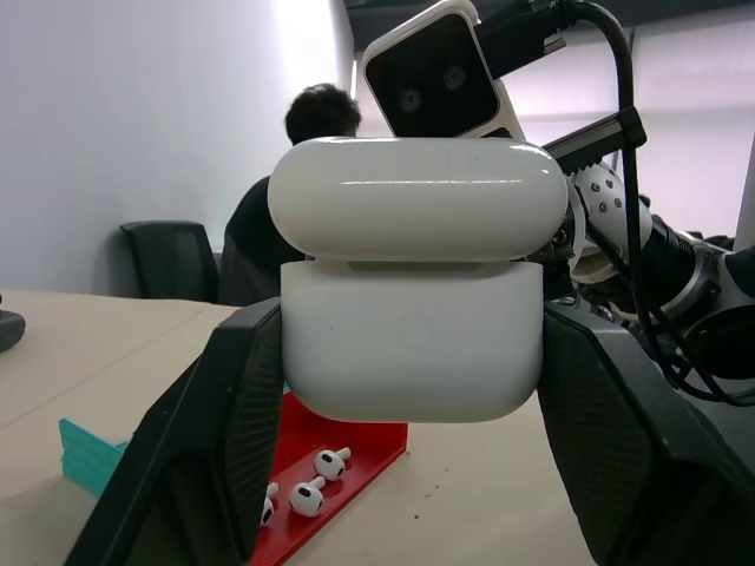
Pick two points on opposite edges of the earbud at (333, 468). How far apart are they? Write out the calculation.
True span ≈ 1.8 cm
Opposite edges: (331, 451), (335, 480)
Span in pixels = √((335 − 331)² + (480 − 451)²) = 29 px
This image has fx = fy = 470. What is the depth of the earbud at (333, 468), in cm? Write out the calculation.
Distance = focal length × true span ÷ span in pixels = 470 × 1.8 ÷ 29 = 29.2 cm
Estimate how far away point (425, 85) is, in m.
0.169
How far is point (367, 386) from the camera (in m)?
0.085
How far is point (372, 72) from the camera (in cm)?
17.2
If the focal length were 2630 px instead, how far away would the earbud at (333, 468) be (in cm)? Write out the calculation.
Distance = focal length × true span ÷ span in pixels = 2630 × 1.8 ÷ 29 = 163.2 cm
